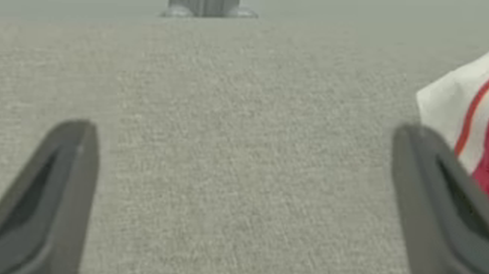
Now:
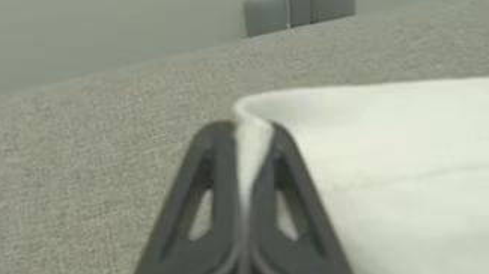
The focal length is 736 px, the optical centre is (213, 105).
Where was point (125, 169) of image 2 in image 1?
out of view
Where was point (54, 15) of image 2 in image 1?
out of view
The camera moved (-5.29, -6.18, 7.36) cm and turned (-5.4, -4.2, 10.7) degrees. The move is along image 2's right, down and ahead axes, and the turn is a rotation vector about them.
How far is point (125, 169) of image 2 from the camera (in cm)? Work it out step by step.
In image 1: out of view, so can't triangulate
Estimated depth ≈ 30.5 cm
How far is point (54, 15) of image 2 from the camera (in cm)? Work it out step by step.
In image 1: out of view, so can't triangulate
Estimated depth ≈ 67.0 cm
